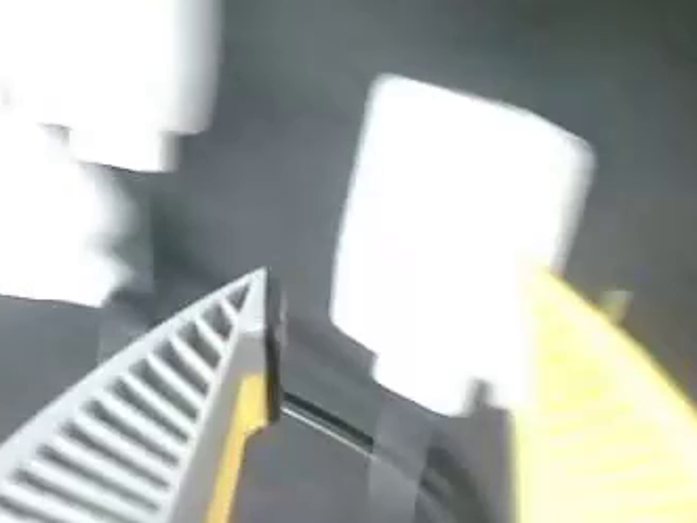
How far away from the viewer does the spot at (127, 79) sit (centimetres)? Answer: 17.7 centimetres
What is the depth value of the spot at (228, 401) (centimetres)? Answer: 10.7 centimetres
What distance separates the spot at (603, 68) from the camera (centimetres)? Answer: 18.9 centimetres
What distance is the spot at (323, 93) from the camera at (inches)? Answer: 7.8 inches
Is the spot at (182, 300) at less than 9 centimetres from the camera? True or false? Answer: False
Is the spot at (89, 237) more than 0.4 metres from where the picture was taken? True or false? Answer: False
